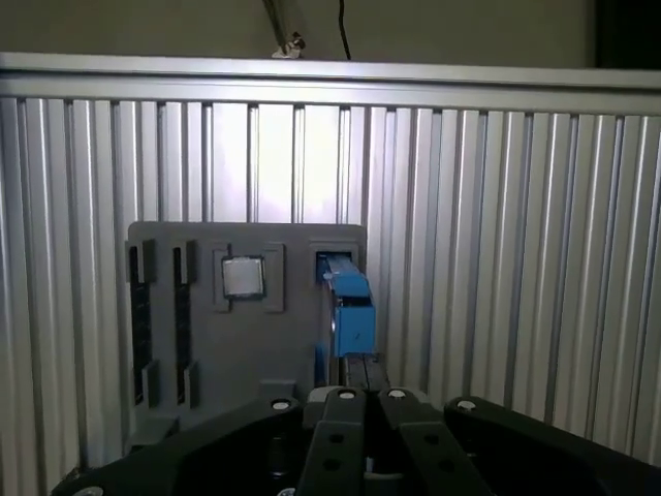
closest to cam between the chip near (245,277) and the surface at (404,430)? The surface at (404,430) is nearer the lens.
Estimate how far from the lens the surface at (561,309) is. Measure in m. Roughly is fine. Looks like 0.37 m.
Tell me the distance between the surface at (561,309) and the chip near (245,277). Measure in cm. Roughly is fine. About 29 cm, straight-line.
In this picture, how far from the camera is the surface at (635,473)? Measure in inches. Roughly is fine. Around 3 in.
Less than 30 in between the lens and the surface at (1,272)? Yes
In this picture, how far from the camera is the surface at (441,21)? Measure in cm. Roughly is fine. Close to 96 cm.
